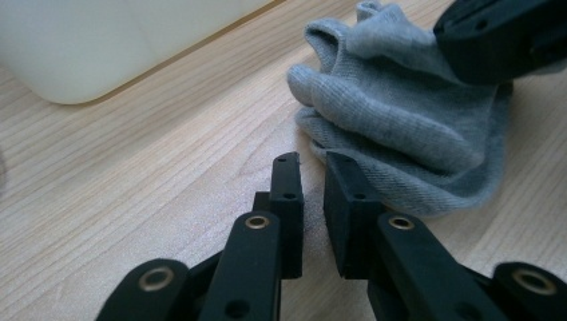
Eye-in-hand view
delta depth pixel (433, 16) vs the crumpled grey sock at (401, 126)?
8.4 cm
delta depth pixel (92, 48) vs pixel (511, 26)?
5.5 cm
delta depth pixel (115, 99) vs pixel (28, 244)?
3.8 cm
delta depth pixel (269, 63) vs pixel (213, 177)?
3.5 cm
